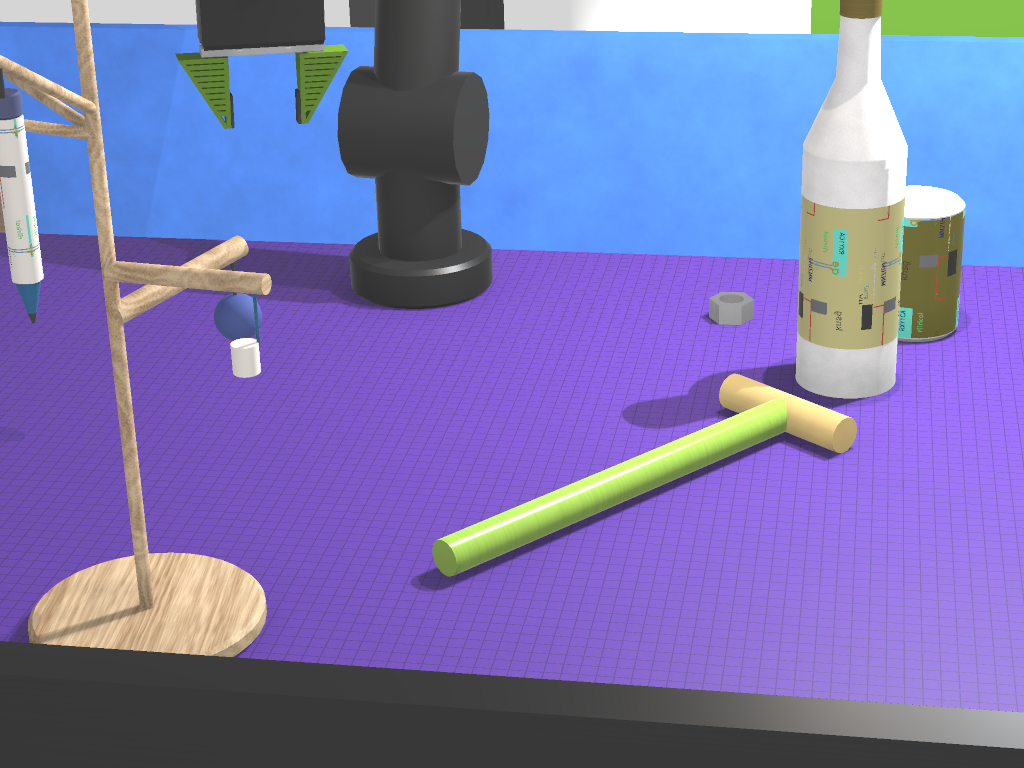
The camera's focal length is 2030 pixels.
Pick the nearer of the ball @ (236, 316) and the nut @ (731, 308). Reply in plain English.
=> That's the ball.
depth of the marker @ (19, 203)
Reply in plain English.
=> About 0.98 meters.
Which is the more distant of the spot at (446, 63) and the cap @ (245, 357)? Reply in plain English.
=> The spot at (446, 63) is farther.
